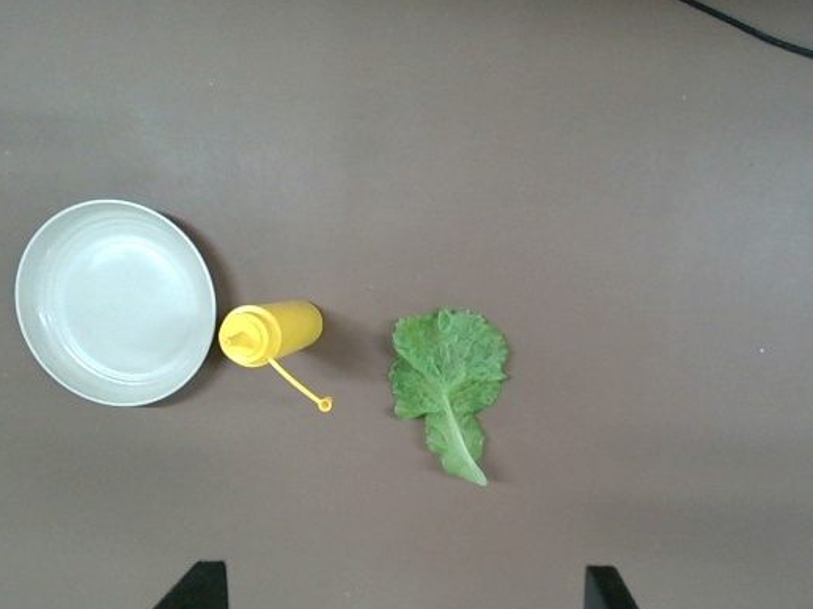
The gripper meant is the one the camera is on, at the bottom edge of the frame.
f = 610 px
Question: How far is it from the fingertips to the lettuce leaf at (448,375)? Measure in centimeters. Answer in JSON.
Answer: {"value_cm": 42.6}

